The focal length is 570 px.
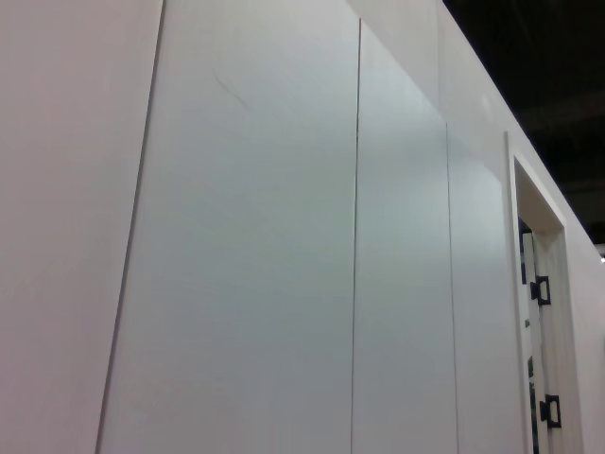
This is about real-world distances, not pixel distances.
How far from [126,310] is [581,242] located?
2.458m

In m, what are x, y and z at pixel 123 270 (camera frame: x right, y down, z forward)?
(-0.141, 0.034, 0.472)

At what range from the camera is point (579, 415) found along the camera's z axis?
206.1 centimetres

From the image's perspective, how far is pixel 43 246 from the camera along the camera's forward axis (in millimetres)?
415

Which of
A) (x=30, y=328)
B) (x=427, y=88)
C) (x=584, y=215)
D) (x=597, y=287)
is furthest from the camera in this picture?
(x=584, y=215)

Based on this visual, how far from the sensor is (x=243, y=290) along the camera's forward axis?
597 mm

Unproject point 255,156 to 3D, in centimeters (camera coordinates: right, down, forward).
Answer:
(-4.6, -8.2, 64.9)

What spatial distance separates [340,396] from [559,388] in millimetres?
1696

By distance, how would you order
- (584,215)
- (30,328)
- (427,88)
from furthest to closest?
(584,215), (427,88), (30,328)

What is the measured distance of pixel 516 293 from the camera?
1.524 m

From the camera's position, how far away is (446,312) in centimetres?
108.7

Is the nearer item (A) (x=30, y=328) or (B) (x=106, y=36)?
(A) (x=30, y=328)

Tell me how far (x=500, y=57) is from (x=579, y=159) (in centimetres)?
151.1

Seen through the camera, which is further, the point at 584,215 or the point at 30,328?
the point at 584,215

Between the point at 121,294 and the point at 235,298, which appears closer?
the point at 121,294

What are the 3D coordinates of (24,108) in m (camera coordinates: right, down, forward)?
(-0.195, -0.087, 0.418)

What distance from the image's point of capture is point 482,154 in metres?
1.484

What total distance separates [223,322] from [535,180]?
161.7 cm

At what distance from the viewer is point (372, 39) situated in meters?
0.980

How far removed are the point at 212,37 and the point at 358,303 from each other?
0.401 meters

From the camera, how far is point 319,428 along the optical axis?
26.84 inches

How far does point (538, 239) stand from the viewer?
227.9cm

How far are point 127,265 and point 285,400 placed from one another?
25.7 cm
